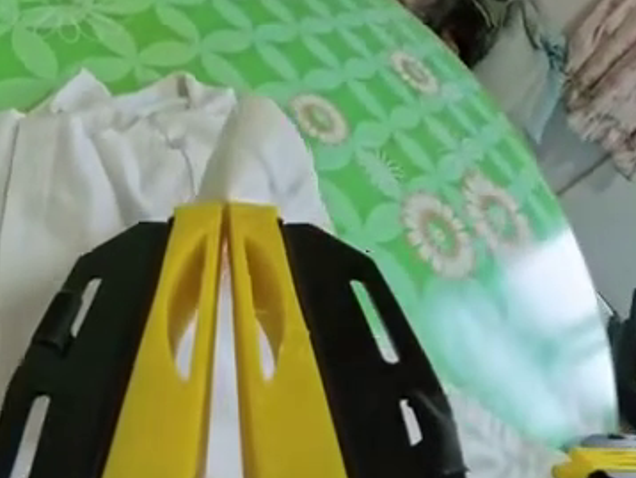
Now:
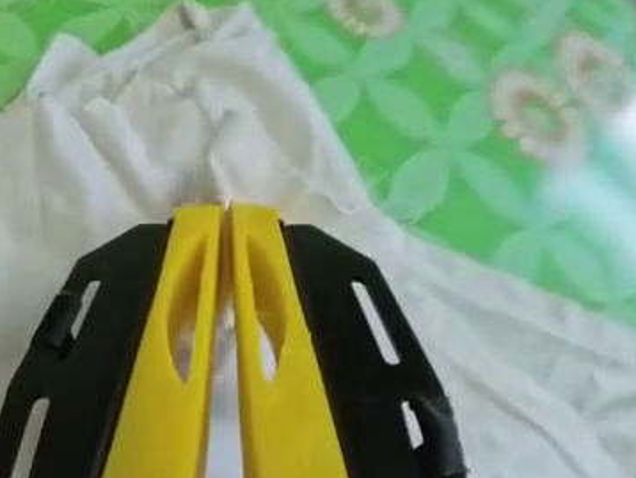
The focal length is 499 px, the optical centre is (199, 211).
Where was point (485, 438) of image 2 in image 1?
hidden
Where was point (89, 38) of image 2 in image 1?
[104, 78]
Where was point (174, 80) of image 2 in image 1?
[168, 133]
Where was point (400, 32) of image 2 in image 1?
[343, 143]
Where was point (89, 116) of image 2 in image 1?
[101, 140]
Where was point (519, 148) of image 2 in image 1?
[419, 253]
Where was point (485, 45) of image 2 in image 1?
[407, 170]
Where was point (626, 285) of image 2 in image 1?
[487, 373]
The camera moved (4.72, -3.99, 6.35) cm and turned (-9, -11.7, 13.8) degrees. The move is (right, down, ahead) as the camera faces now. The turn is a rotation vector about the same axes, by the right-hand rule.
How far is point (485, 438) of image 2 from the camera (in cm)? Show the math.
Same point in image 1: hidden, so can't triangulate
Depth by eye ≈ 23.1 cm
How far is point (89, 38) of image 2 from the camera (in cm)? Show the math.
Same point in image 1: (104, 78)
Lens distortion: too large to triangulate
Depth by eye ≈ 34.6 cm
